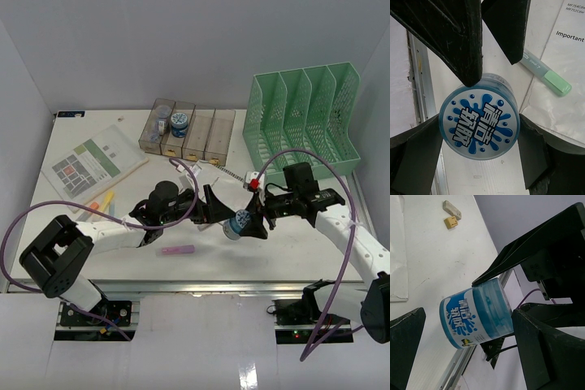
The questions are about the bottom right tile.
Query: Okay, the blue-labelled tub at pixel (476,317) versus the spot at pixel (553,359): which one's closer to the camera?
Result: spot at pixel (553,359)
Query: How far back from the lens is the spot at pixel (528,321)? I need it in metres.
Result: 0.109
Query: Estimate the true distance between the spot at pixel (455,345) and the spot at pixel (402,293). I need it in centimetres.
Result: 12.6
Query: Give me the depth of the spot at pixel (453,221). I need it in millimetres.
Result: 369
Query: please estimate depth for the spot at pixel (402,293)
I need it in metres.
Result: 0.238
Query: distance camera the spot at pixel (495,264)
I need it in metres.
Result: 0.204
